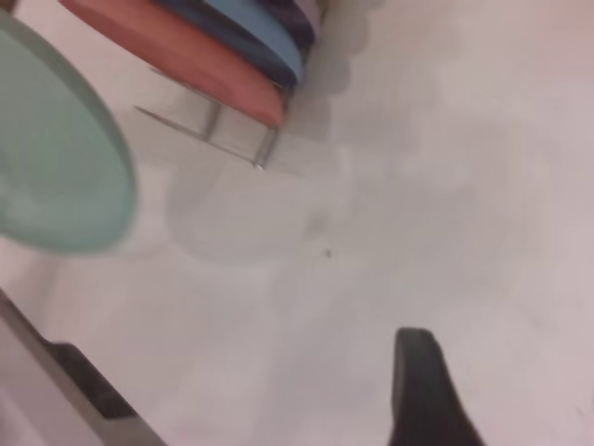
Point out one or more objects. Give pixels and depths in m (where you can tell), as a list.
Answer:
- rack [214, 120]: 0.568 m
- green plate [57, 158]
- pink plate [175, 50]

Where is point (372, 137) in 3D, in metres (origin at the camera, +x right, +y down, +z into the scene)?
(0.066, -0.074, 0.462)

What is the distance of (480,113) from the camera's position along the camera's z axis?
41.4 centimetres

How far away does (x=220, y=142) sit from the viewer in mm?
560

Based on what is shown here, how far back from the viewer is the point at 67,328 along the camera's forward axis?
65.0 centimetres

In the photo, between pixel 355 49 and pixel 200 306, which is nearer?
pixel 355 49

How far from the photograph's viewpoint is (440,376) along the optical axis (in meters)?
0.101

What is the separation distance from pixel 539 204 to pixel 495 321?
0.085 m

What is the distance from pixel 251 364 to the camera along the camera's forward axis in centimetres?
50.0

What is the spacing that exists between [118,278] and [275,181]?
0.731 ft

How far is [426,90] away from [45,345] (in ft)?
1.680

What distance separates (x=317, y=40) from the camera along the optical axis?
508 millimetres

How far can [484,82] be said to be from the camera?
0.416 m

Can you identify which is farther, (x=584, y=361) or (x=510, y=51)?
(x=510, y=51)

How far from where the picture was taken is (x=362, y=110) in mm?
471

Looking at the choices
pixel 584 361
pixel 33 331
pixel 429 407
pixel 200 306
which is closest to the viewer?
pixel 429 407

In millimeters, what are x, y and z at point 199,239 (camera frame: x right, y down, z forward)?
(-92, 11, 557)

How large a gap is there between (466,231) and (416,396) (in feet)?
1.090
